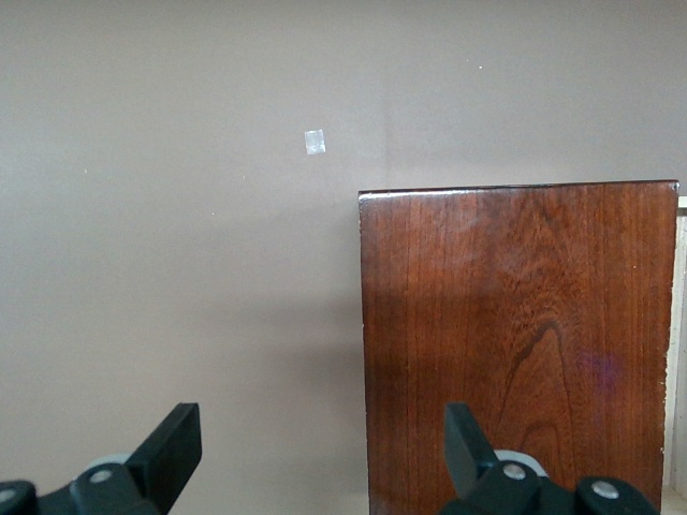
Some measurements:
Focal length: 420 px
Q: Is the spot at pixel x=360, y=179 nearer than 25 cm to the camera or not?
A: no
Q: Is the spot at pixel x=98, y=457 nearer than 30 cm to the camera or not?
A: no
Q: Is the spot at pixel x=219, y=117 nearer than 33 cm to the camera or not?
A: no
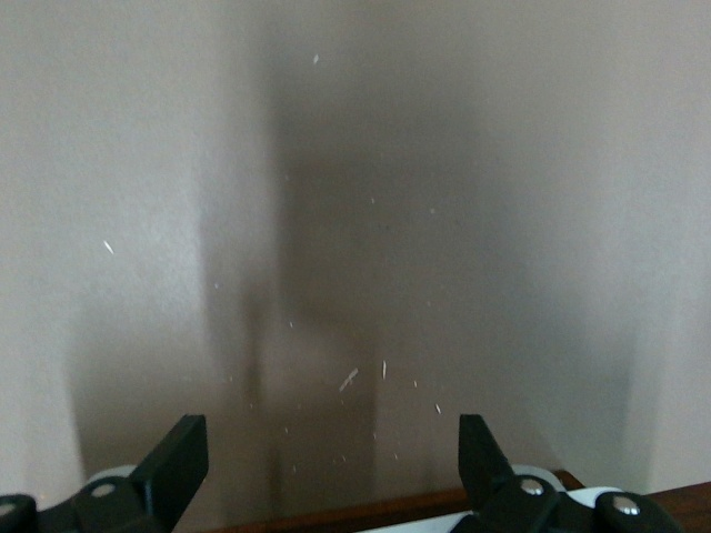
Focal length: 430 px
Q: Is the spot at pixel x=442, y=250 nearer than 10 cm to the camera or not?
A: no
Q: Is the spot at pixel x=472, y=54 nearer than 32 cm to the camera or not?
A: yes
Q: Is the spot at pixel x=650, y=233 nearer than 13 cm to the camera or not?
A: no
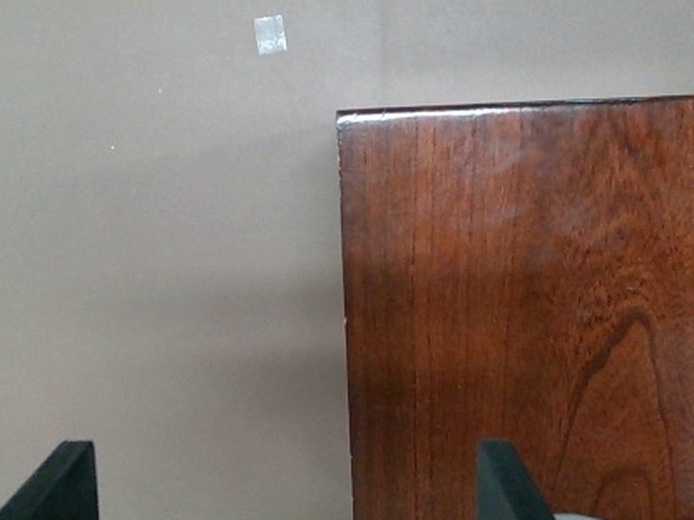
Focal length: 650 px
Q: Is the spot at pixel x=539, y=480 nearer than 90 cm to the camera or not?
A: yes
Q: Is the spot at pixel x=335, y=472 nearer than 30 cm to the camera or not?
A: no
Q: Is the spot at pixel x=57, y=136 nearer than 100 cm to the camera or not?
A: yes
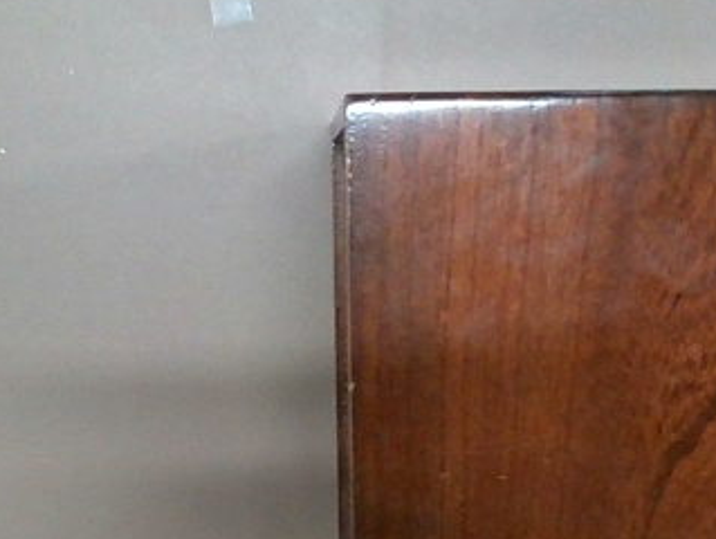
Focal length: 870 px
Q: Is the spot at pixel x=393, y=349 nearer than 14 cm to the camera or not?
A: no
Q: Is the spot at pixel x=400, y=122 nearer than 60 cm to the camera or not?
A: yes
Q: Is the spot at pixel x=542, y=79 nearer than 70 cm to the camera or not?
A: yes
